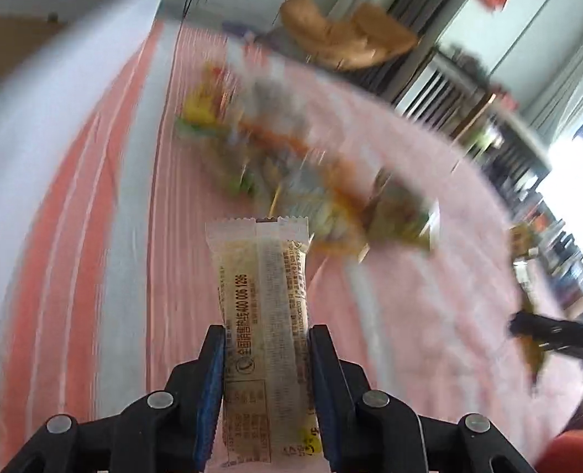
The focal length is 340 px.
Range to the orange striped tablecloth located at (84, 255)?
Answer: around 18.7 centimeters
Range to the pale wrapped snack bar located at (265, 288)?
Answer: around 12.6 centimeters
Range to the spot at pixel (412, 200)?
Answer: around 33.0 centimeters
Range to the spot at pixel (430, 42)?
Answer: around 213.8 centimeters
